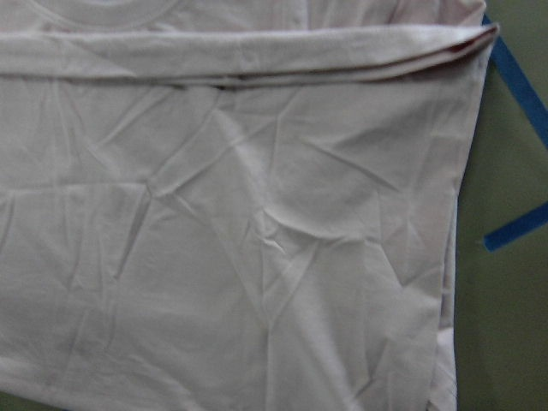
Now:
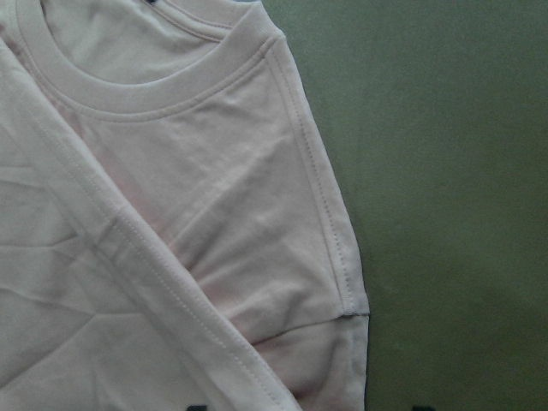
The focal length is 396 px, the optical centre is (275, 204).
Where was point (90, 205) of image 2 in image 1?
out of view
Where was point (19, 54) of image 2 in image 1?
out of view
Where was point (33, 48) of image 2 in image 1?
out of view
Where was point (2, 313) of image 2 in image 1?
out of view
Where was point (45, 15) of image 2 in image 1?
out of view
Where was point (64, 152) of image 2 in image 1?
out of view
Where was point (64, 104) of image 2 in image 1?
out of view
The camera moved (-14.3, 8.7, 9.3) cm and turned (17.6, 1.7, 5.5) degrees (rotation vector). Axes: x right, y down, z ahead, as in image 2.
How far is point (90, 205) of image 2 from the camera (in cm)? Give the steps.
Same point in image 1: out of view, so can't triangulate
Depth: about 19.6 cm
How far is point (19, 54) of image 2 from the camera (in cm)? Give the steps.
Same point in image 1: out of view, so can't triangulate
Depth: about 22.8 cm
